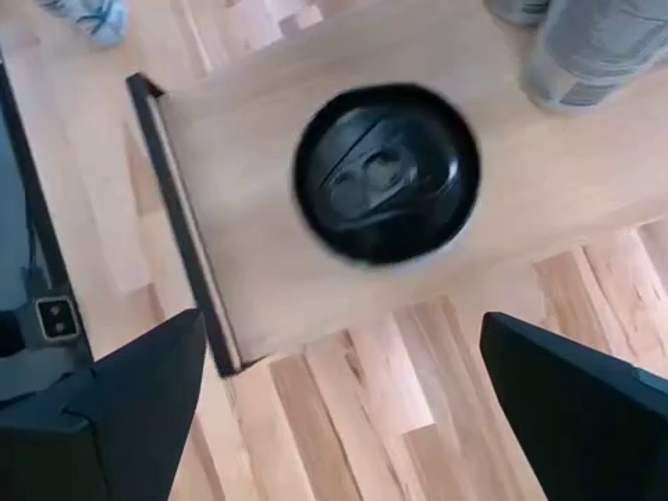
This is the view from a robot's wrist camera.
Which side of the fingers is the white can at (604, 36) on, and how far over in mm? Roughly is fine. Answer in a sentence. The side offset from the fingertips to the white can at (604, 36) works out to 109 mm right.
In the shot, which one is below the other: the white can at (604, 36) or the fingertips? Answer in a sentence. In the shot, the fingertips are below the white can at (604, 36).
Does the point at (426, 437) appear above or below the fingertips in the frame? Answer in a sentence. The point at (426, 437) appears below the fingertips in the frame.
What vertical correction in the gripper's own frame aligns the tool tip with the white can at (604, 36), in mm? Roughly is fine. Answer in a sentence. The TCP, moving up or down in gripper coordinates to center on the white can at (604, 36), needs to go 73 mm up.
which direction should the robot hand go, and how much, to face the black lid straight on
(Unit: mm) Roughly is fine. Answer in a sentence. The in-plane displacement between the gripper axis and the black lid amounts to 31 mm right and 16 mm up.
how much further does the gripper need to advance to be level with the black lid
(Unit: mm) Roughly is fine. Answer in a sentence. Only counting the approach direction, the black lid is forward of the fingertip plane by 155 mm.
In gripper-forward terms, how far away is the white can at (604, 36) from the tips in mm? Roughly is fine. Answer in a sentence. The remaining forward travel before the fingers are even with the white can at (604, 36) is 107 mm.
